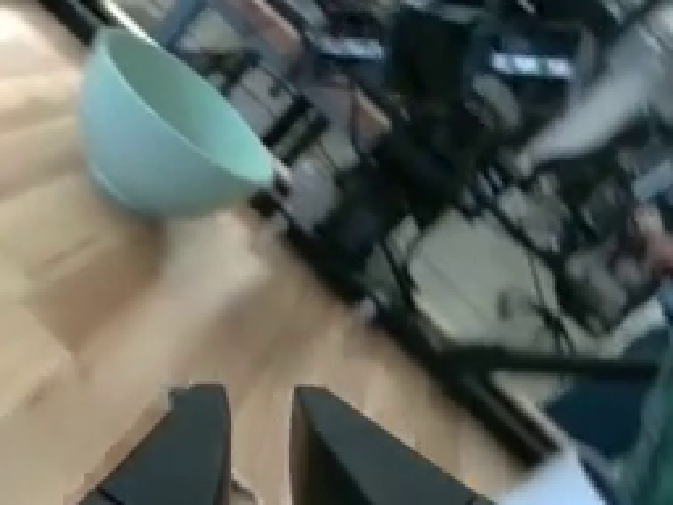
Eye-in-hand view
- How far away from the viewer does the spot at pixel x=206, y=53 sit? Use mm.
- 2136 mm
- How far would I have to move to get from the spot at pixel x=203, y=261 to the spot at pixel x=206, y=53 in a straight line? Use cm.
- 164.2 cm
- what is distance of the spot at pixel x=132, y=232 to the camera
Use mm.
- 545 mm
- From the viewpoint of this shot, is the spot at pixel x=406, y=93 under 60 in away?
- yes
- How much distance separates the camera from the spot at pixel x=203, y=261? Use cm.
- 59.2 cm
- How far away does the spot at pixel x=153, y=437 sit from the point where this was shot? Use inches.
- 3.4 in
